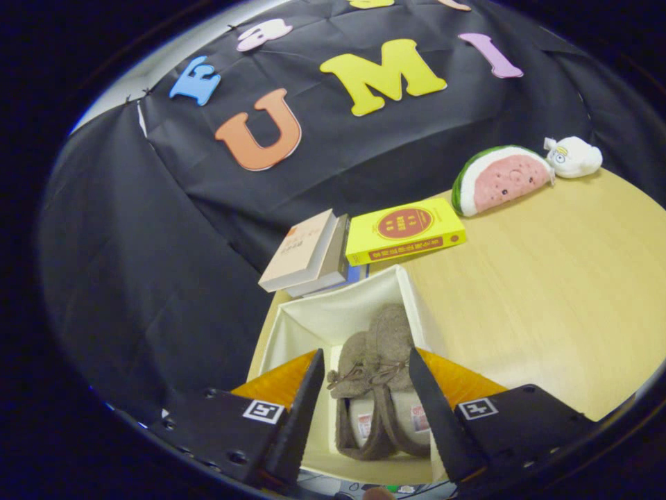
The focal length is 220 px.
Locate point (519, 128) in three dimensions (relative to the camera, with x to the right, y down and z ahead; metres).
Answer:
(0.671, -0.551, 0.484)

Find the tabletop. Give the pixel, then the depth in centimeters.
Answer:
(560, 292), 20.8 centimeters

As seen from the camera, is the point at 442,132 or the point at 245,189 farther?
the point at 245,189

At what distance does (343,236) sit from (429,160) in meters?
0.438

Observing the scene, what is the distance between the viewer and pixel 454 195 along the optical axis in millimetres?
492

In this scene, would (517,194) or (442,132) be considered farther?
(442,132)

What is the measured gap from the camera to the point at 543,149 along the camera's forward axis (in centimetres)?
49.4

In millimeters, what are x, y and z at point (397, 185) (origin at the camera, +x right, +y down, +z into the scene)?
(224, -268, 745)

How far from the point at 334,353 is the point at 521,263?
0.404 m

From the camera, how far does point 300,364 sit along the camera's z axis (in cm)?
12.0

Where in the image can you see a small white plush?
(574, 157)

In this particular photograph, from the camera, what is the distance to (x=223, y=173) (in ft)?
2.634

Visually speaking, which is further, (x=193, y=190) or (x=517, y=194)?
(x=193, y=190)

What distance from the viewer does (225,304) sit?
0.852 meters

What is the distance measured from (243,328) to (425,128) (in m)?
1.143

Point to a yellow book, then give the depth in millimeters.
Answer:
[404,231], 492 millimeters

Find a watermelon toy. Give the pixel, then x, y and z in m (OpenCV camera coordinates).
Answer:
(501, 179), at (0.389, -0.199, 0.391)

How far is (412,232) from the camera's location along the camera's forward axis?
476mm

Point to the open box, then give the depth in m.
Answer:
(337, 316), 0.321 m

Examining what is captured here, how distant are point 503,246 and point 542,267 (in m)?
0.111

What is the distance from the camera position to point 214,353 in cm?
72.7

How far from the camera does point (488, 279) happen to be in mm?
334
